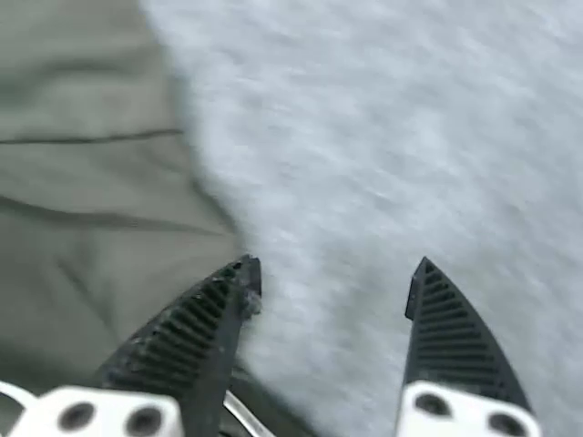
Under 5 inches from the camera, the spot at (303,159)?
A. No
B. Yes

A. No

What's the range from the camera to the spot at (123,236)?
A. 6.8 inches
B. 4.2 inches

A. 6.8 inches

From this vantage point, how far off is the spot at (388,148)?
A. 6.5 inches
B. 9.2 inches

A. 6.5 inches

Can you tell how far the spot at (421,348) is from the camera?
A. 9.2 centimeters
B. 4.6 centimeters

A. 9.2 centimeters

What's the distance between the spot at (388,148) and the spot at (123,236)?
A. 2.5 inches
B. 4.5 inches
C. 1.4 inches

B. 4.5 inches

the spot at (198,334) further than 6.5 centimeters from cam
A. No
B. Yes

B. Yes

